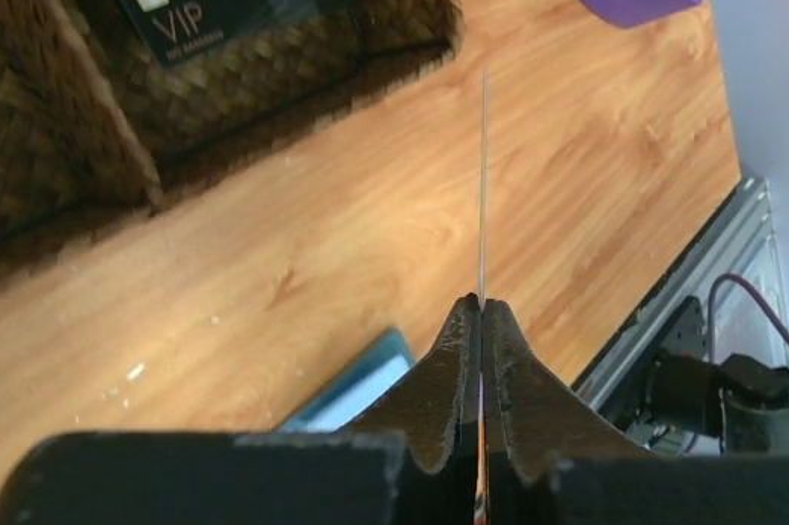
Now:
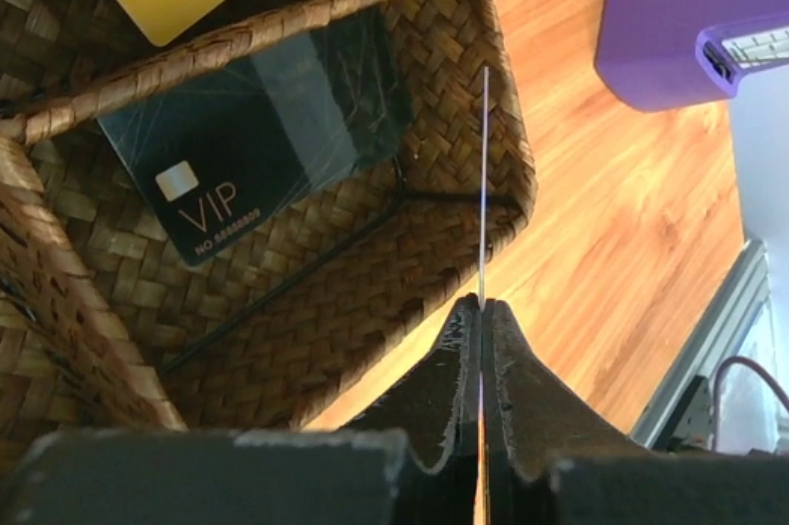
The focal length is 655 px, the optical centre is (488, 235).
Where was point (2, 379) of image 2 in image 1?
[14, 148]
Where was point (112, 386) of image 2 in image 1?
[89, 127]
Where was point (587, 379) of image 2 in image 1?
[563, 272]
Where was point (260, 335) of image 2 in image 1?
[227, 144]
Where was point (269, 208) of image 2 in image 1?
[232, 31]
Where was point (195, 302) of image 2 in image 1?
[175, 119]
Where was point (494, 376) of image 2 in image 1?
on the gripper
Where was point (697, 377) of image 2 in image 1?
[689, 298]
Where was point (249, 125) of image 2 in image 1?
out of view
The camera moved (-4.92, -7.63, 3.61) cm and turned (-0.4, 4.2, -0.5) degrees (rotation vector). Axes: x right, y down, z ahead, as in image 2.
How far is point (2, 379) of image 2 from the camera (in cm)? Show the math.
Same point in image 1: (14, 148)
Lens distortion: small
Without the rotation = (14, 148) rotated by (0.4, -4.2, 0.5) degrees = (-63, 133)
Disparity in y = 133 - 379 = -246 px
Pixels from centre = 133 - 235 = -102 px
Depth = (focal length * move down - pixels from centre * move ahead) / disparity = (655 * (-7.63) - (-102) * 3.61) / (-246) = (-4997.65 - (-368.22)) / (-246) = -4629.43 / (-246) = 18.8 cm
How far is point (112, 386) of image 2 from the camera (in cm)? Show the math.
Same point in image 1: (89, 127)
Lens distortion: small
Without the rotation = (89, 127) rotated by (0.4, -4.2, 0.5) degrees = (20, 113)
Disparity in y = 113 - 386 = -273 px
Pixels from centre = 113 - 235 = -122 px
Depth = (focal length * move down - pixels from centre * move ahead) / disparity = (655 * (-7.63) - (-122) * 3.61) / (-273) = (-4997.65 - (-440.42)) / (-273) = -4557.23 / (-273) = 16.7 cm
